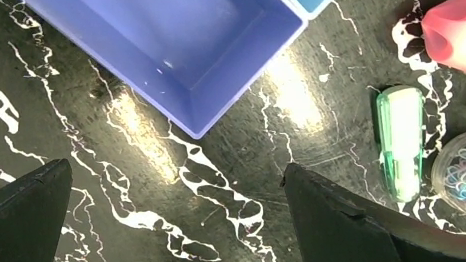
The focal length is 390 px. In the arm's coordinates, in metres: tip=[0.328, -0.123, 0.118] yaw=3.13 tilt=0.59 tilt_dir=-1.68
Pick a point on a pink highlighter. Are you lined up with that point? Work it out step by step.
Pink highlighter: pixel (463, 27)
Going straight down, the gripper lands at: (168, 103)
Error right in the picture: about 0.160 m
Error up in the picture: about 0.053 m
Picture right, in the arm's axes = (cos(yaw), sin(yaw)) = (cos(3.13), sin(3.13)) = (-1.000, 0.012)
Picture up, in the arm's axes = (-sin(yaw), cos(yaw)) = (-0.012, -1.000)
Move = error right * picture right + error up * picture up = 0.160 * (-1.000, 0.012) + 0.053 * (-0.012, -1.000) = (-0.161, -0.051) m
Target = tip + move = (0.328, -0.123) + (-0.161, -0.051) = (0.167, -0.174) m
Length of the move = sqrt((-0.161)^2 + (-0.051)^2) = 0.169 m
Lined up (within 0.02 m)? 0.169 >= 0.02, so no
